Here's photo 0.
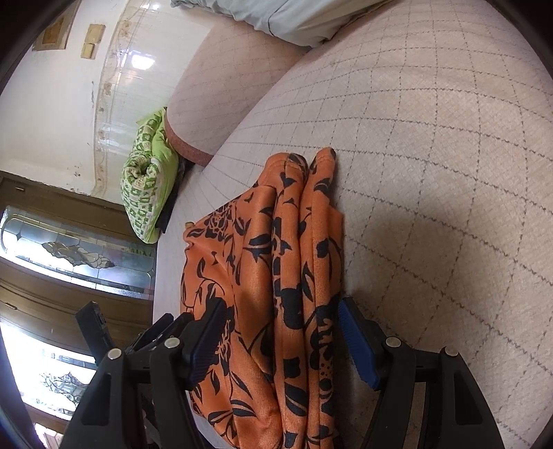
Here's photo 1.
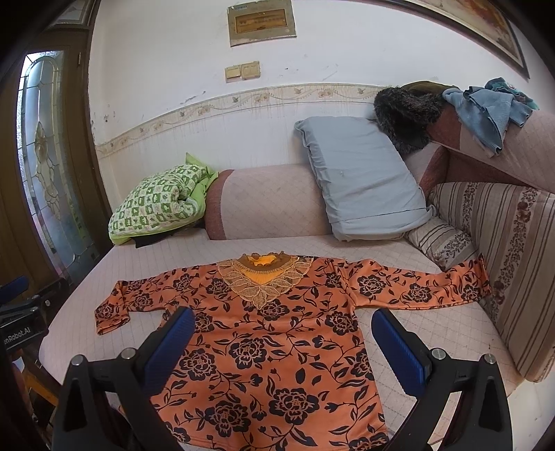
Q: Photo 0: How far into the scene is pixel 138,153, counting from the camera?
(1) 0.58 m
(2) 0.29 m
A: 1
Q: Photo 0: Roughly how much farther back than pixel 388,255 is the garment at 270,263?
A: 0.02 m.
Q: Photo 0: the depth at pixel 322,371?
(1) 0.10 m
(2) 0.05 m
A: 1
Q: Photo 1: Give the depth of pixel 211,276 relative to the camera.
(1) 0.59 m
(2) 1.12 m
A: 1
